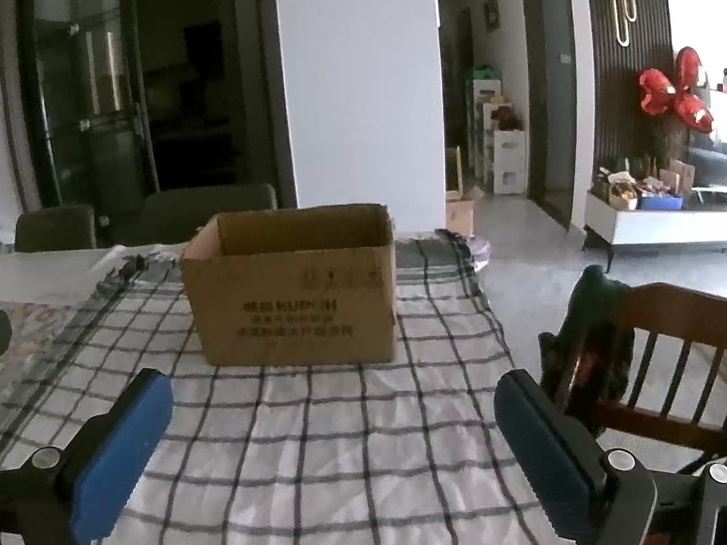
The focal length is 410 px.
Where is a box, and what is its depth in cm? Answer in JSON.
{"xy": [280, 286], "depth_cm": 43.0}
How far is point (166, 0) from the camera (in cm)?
150.2
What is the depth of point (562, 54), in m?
2.490
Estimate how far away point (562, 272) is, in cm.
209.6
